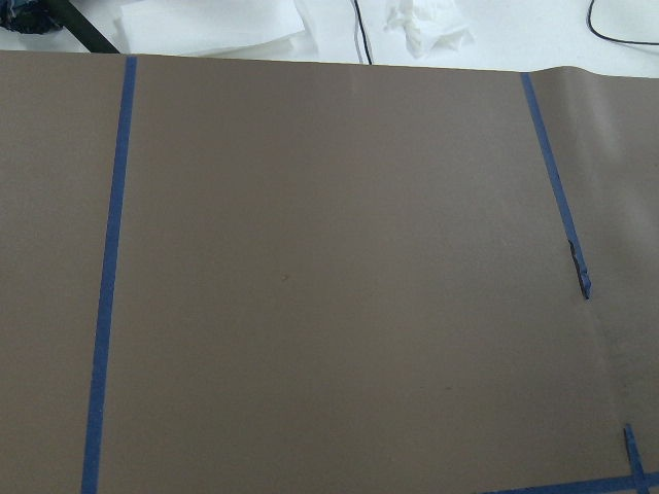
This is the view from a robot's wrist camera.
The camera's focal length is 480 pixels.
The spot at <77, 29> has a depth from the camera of 52.0 cm.
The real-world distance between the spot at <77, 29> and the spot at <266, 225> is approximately 33.4 cm.
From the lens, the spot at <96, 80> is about 43.2 cm away.
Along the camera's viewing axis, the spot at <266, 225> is 40.4 cm out.
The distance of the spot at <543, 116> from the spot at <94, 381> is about 47.4 cm.
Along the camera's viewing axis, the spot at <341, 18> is 64.3 cm out.
